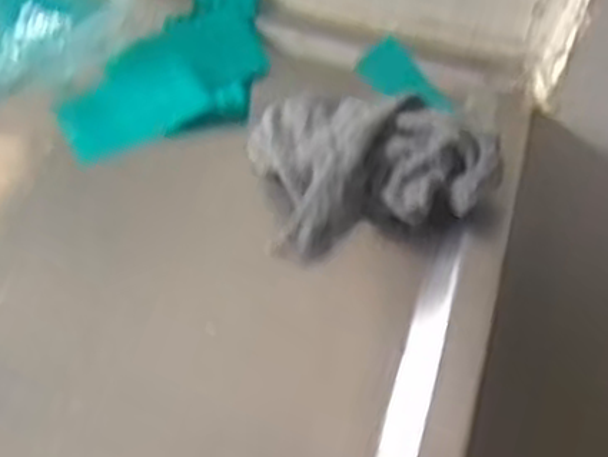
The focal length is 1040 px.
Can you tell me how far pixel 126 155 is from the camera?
0.570 meters

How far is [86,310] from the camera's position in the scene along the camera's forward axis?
1.688ft

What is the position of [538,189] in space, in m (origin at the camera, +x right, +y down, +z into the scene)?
(0.152, -0.026, 0.684)

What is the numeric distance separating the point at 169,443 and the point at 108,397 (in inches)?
1.48

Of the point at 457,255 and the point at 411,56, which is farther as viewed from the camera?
the point at 411,56

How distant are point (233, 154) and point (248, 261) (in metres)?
0.070

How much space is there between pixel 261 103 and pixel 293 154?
8.0cm

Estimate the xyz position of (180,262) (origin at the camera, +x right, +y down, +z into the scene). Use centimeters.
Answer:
(-6.3, 1.7, 53.4)

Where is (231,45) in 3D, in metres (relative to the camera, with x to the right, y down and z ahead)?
(-0.044, -0.110, 0.619)

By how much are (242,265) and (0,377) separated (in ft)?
0.429

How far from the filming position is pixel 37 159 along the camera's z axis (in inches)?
22.44

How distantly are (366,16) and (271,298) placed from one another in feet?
0.656

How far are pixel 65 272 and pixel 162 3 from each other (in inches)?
8.10

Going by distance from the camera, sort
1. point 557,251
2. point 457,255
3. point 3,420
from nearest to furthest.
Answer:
point 3,420 → point 457,255 → point 557,251

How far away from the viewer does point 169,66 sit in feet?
1.962

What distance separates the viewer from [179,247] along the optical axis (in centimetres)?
54.0

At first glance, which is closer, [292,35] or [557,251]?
[292,35]

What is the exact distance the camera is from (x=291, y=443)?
47.7 cm

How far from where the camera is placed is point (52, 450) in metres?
0.475

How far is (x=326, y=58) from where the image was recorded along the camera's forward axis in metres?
0.642

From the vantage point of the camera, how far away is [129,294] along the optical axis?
521 mm

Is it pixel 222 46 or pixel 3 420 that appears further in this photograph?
pixel 222 46

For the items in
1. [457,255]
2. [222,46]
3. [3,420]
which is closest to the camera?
[3,420]
